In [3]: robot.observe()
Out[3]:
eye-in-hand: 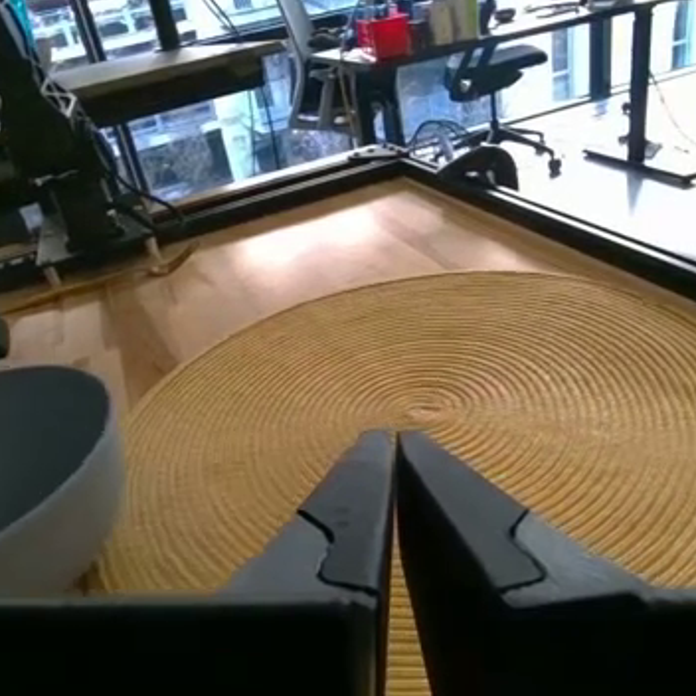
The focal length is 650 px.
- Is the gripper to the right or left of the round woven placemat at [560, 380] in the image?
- Left.
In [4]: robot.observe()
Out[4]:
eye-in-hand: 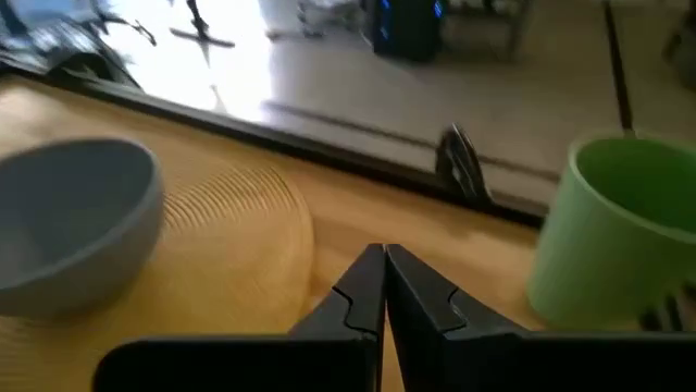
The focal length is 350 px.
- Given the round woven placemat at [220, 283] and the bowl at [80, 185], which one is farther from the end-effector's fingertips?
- The bowl.
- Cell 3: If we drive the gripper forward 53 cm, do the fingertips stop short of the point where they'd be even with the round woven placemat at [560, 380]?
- No.
